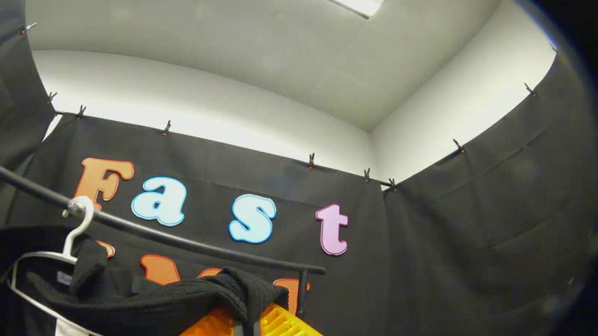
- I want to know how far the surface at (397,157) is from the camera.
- Approximately 237.0 centimetres
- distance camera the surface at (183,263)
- Approximately 74.9 centimetres
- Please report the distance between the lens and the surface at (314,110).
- Approximately 261.9 centimetres
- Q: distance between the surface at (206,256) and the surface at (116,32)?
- Approximately 261.6 centimetres
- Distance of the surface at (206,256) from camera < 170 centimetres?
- Yes
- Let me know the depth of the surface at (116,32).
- Approximately 152.4 centimetres
